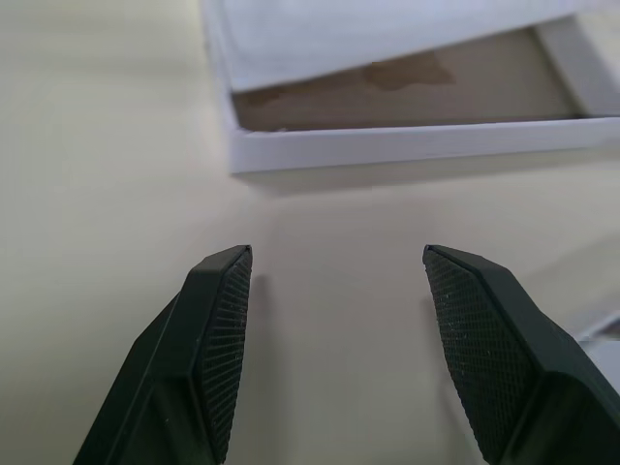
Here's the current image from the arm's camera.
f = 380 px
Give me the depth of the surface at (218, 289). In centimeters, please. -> 7.1 cm
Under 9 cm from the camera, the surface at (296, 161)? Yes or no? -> no
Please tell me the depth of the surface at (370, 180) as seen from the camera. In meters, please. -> 0.139 m
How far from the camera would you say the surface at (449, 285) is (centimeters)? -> 8.7 cm
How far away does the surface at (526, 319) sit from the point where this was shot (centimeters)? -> 6.4 cm
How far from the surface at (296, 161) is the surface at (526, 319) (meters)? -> 0.085 m
